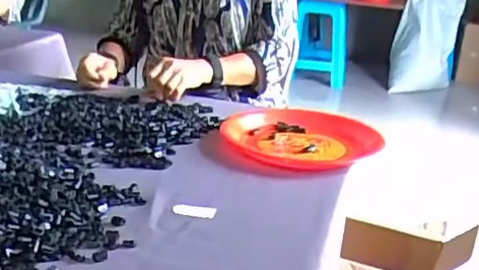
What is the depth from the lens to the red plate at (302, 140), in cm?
94.0
